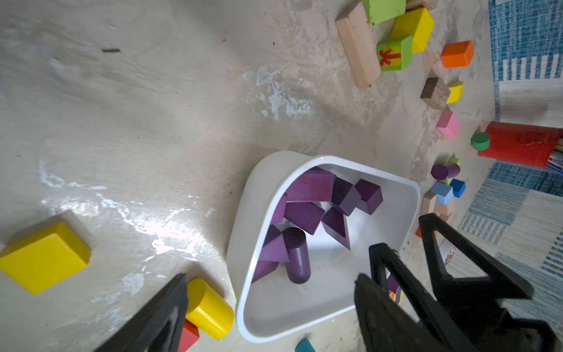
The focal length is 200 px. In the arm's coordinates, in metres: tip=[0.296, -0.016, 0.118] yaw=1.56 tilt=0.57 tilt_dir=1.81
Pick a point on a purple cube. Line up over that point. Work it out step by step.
Purple cube: pixel (370, 191)
Spot straight below the gripper: (211, 196)
Gap right in the picture ≈ 0.199 m
Gap up in the picture ≈ -0.032 m, after correcting for the viewing angle (in raw pixels, the point is above the landing spot)
Picture right, in the arm's axes = (cos(yaw), sin(yaw)) = (cos(1.56), sin(1.56)) = (0.011, 1.000)
Picture up, in the arm's axes = (-sin(yaw), cos(yaw)) = (-1.000, 0.011)
Move = gap right × picture right + gap up × picture up = 0.199 × (0.011, 1.000) + (-0.032) × (-1.000, 0.011) = (0.034, 0.199) m
Goal = tip + move = (0.296, -0.016) + (0.034, 0.199) = (0.330, 0.183) m
Distance to move = √(0.034² + 0.199²) = 0.202 m
Lined up before moving (within 0.02 m)? 0.202 ≥ 0.02, so no
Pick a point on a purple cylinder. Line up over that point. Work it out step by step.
Purple cylinder: pixel (298, 268)
Spot straight below the gripper: (211, 196)
Gap right in the picture ≈ 0.079 m
Gap up in the picture ≈ -0.092 m
Picture right, in the arm's axes = (cos(yaw), sin(yaw)) = (cos(1.56), sin(1.56)) = (0.011, 1.000)
Picture up, in the arm's axes = (-sin(yaw), cos(yaw)) = (-1.000, 0.011)
Move = gap right × picture right + gap up × picture up = 0.079 × (0.011, 1.000) + (-0.092) × (-1.000, 0.011) = (0.093, 0.078) m
Goal = tip + move = (0.296, -0.016) + (0.093, 0.078) = (0.389, 0.062) m
Distance to move = √(0.093² + 0.078²) = 0.121 m
Lined up before moving (within 0.02 m)? 0.121 ≥ 0.02, so no
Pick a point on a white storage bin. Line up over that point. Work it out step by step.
White storage bin: pixel (280, 307)
Spot straight below the gripper: (211, 196)
Gap right in the picture ≈ 0.046 m
Gap up in the picture ≈ -0.112 m
Picture right, in the arm's axes = (cos(yaw), sin(yaw)) = (cos(1.56), sin(1.56)) = (0.011, 1.000)
Picture up, in the arm's axes = (-sin(yaw), cos(yaw)) = (-1.000, 0.011)
Move = gap right × picture right + gap up × picture up = 0.046 × (0.011, 1.000) + (-0.112) × (-1.000, 0.011) = (0.113, 0.045) m
Goal = tip + move = (0.296, -0.016) + (0.113, 0.045) = (0.409, 0.029) m
Distance to move = √(0.113² + 0.045²) = 0.122 m
Lined up before moving (within 0.02 m)? 0.122 ≥ 0.02, so no
